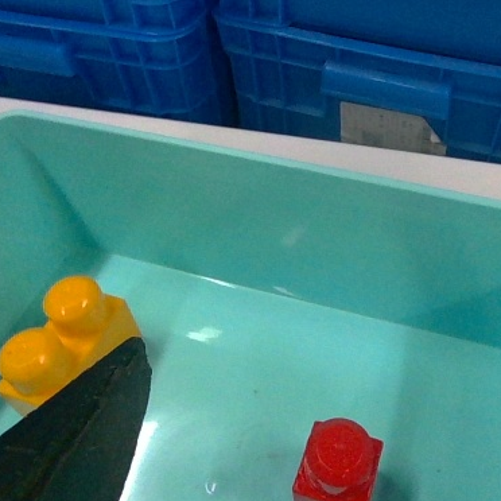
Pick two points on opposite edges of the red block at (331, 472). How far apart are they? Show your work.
True size ≈ 3.1 cm
Endpoints: (301, 465), (375, 484)
Size in pixels = √((375 - 301)² + (484 - 465)²) = 76 px
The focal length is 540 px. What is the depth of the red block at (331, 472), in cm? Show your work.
Depth = focal length · true size / size in pixels = 540 · 3.1 / 76 = 22.0 cm
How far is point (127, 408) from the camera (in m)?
0.087
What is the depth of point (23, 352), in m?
0.235
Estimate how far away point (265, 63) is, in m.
0.464
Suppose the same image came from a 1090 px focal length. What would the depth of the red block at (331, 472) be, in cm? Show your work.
Depth = focal length · true size / size in pixels = 1090 · 3.1 / 76 = 44.5 cm
